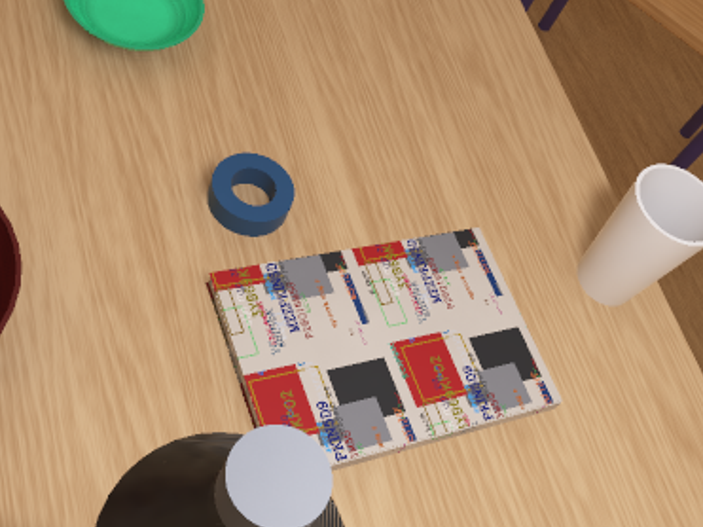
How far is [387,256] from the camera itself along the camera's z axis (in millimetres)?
692

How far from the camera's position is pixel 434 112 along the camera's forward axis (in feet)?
2.626

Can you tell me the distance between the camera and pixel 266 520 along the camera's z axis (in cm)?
26.0

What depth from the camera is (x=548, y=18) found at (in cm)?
208.1

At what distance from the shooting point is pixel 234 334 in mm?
624

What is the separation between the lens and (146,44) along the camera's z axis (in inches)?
29.11

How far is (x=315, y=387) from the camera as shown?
0.622 m
